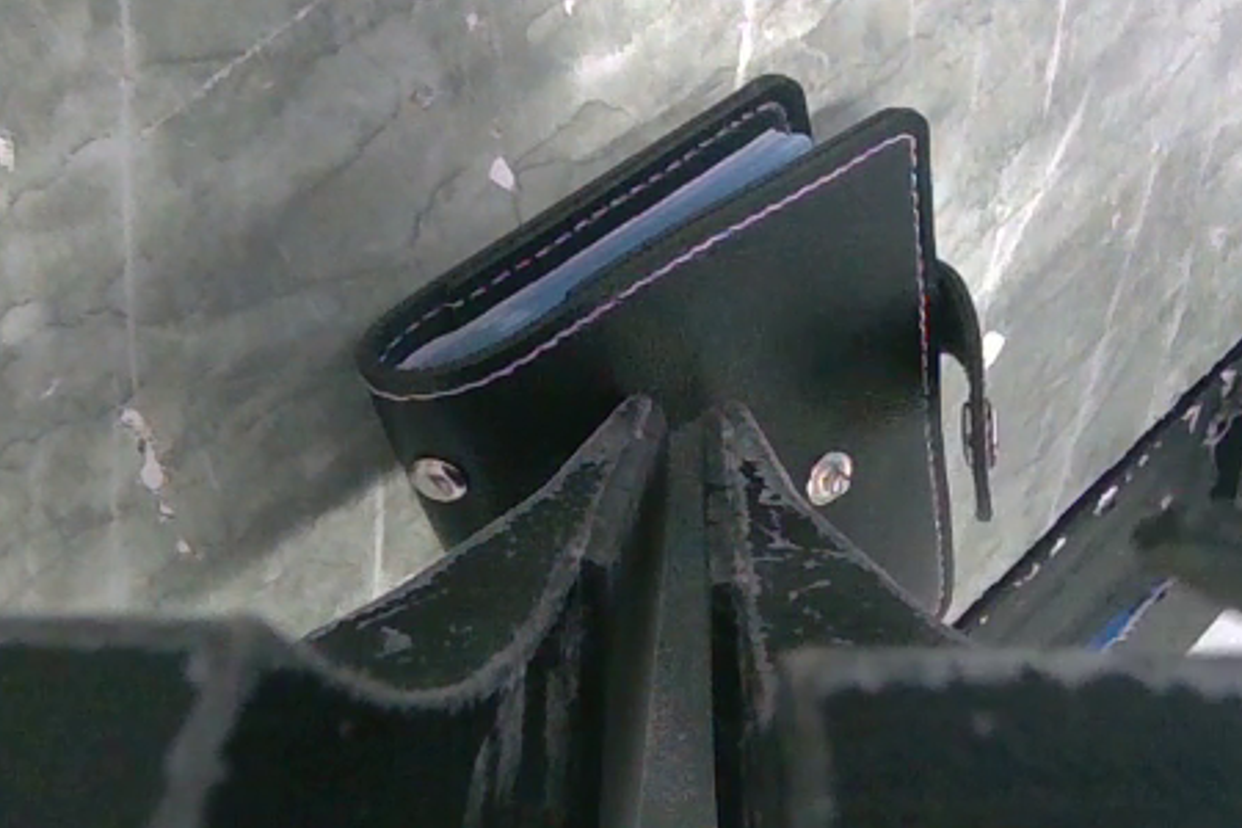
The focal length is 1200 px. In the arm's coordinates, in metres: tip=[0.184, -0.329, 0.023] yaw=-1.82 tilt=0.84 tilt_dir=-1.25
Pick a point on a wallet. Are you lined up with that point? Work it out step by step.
Wallet: pixel (727, 280)
Where the gripper would land if lowered straight down: (587, 361)
Gap right in the picture ≈ 0.009 m
Gap up in the picture ≈ 0.016 m
Picture right, in the arm's axes = (cos(yaw), sin(yaw)) = (cos(-1.82), sin(-1.82)) = (-0.247, -0.969)
Picture up, in the arm's axes = (-sin(yaw), cos(yaw)) = (0.969, -0.247)
Move = gap right * picture right + gap up * picture up = 0.009 * (-0.247, -0.969) + 0.016 * (0.969, -0.247) = (0.013, -0.013) m
Goal = tip + move = (0.184, -0.329) + (0.013, -0.013) = (0.197, -0.342) m
Length of the move = sqrt(0.013^2 + (-0.013)^2) = 0.018 m
Lined up (within 0.02 m)? 0.018 < 0.02, so yes
